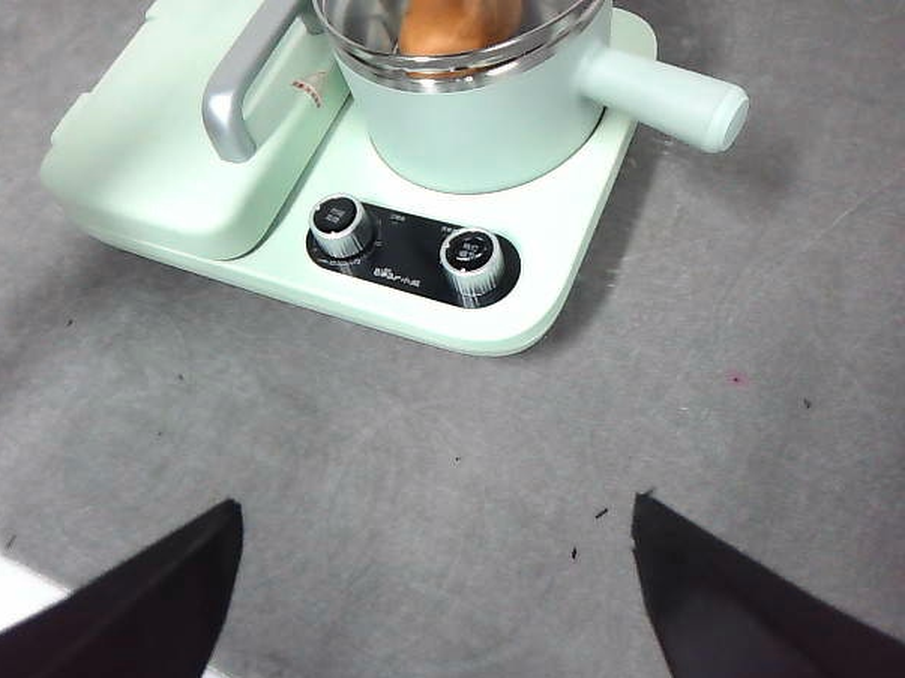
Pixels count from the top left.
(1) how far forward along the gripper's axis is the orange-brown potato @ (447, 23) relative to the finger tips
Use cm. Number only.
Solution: 29.1
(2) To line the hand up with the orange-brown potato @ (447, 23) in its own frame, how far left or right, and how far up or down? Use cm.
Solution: right 0.6, up 10.7
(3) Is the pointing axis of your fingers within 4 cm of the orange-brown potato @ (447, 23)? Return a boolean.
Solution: False
